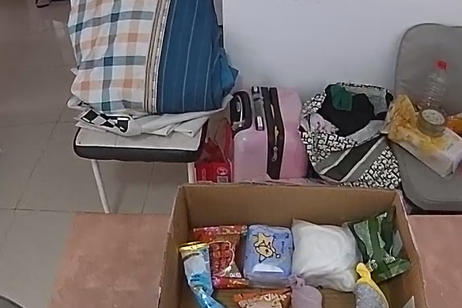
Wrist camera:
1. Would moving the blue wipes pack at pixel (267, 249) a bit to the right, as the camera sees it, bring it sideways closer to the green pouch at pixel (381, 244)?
yes
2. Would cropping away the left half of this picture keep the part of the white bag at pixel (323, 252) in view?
yes
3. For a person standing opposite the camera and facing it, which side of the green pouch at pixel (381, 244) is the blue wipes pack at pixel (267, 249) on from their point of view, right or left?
right
